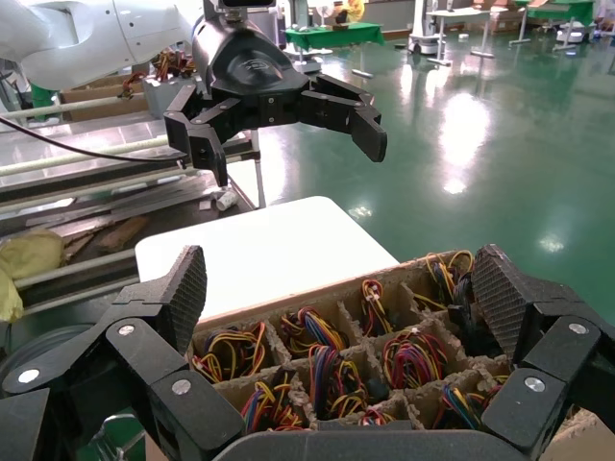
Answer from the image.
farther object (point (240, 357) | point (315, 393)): point (240, 357)
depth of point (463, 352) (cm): 45.8
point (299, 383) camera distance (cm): 43.0
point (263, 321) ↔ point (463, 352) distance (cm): 22.9
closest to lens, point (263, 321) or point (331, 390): point (331, 390)
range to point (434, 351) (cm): 46.2
